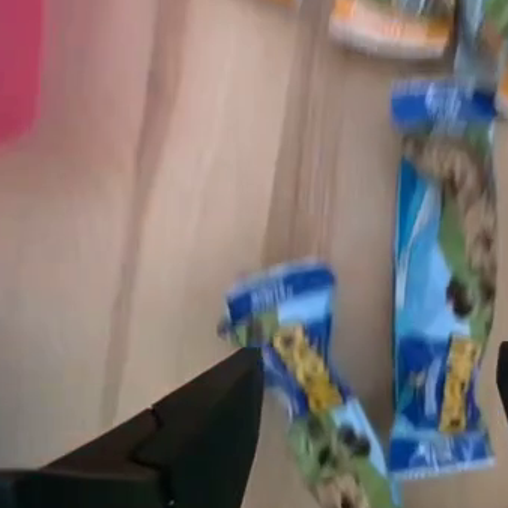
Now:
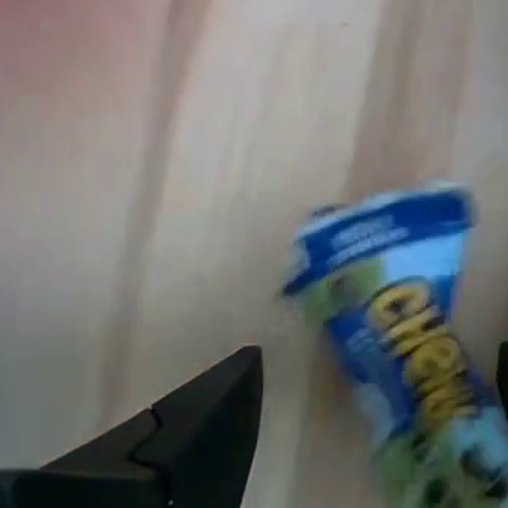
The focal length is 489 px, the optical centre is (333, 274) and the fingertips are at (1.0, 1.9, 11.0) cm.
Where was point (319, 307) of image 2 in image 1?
[242, 337]
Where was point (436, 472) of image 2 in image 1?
[324, 442]
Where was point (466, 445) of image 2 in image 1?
[337, 423]
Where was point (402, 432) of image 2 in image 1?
[300, 417]
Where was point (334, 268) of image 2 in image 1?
[248, 318]
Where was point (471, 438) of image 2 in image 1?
[339, 418]
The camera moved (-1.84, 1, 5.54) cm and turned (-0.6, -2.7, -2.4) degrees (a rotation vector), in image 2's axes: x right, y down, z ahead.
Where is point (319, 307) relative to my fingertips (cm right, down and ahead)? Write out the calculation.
Match in image 1: (242, 337)
Lens distortion: small
With the camera's turn undone = (242, 337) rotated by (0.6, 2.7, 2.4) degrees = (263, 328)
Parallax in x = 263 - 319 = -56 px
Pixels from centre = 263 - 333 = -70 px
Depth = (focal length × move right - pixels from centre × move ahead) / parallax = (489 × (-1.84) - (-70) × 5.54) / (-56) = (-899.76 - (-387.8)) / (-56) = -511.96 / (-56) = 9.1 cm
Right of the camera = (x - centre x) × depth / focal length = (319 - 333) × 9.1 / 489 = -0.3 cm
Down from the camera = (y - centre y) × depth / focal length = (307 - 274) × 9.1 / 489 = 0.6 cm
Offset = (right, down, depth) - fingertips = (-0.3, 0.6, 9.1) - (1.0, 1.9, 11.0) = (-1.3, -1.3, -1.9) cm
Between the fingers? no
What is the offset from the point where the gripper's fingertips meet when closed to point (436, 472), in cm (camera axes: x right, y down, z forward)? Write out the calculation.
Match in image 1: (324, 442)
Lens distortion: small
With the camera's turn undone = (324, 442) rotated by (0.6, 2.7, 2.4) degrees = (340, 436)
Parallax in x = 340 - 436 = -96 px
Pixels from centre = 340 - 333 = 7 px
Depth = (focal length × move right - pixels from centre × move ahead) / parallax = (489 × (-1.84) - 7 × 5.54) / (-96) = (-899.76 - 38.78) / (-96) = -938.54 / (-96) = 9.8 cm
Right of the camera = (x - centre x) × depth / focal length = (436 - 333) × 9.8 / 489 = 2.1 cm
Down from the camera = (y - centre y) × depth / focal length = (472 - 274) × 9.8 / 489 = 4.0 cm
Offset = (right, down, depth) - fingertips = (2.1, 4.0, 9.8) - (1.0, 1.9, 11.0) = (1.1, 2.1, -1.2) cm
Between the fingers? maybe
